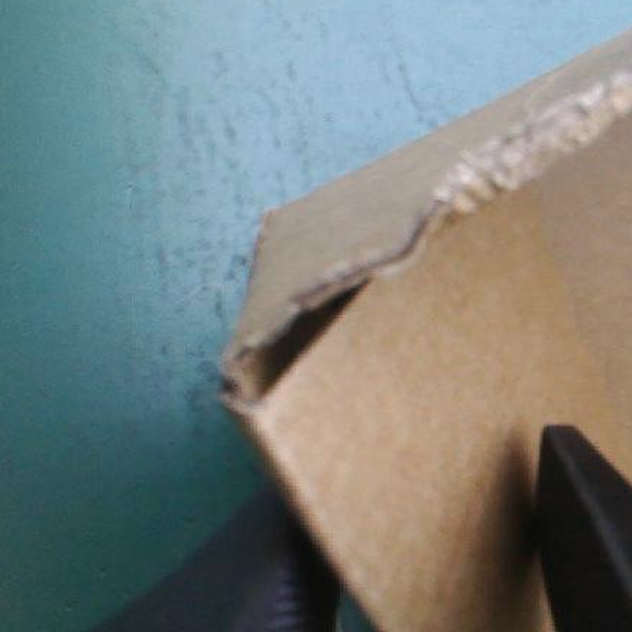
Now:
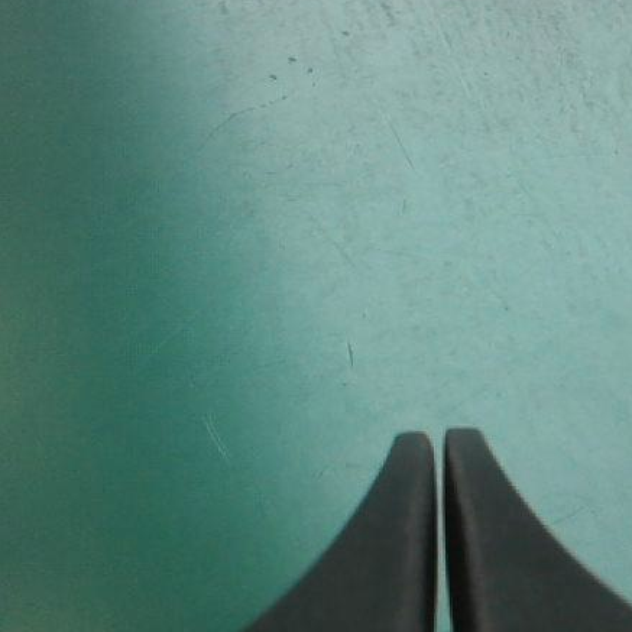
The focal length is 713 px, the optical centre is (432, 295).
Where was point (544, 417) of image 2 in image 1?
out of view
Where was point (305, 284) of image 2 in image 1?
out of view
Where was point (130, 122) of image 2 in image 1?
out of view
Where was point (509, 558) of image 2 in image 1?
on the gripper
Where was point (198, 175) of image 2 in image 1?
out of view
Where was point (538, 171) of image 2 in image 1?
out of view
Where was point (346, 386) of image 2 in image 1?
out of view
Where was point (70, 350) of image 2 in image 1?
out of view
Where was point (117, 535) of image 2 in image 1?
out of view
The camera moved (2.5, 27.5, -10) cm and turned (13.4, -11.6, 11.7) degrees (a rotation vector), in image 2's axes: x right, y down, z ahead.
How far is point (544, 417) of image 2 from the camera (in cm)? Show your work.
In image 1: out of view, so can't triangulate
Depth ≈ 25.8 cm
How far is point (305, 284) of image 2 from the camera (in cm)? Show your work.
In image 1: out of view, so can't triangulate
Depth ≈ 27.4 cm
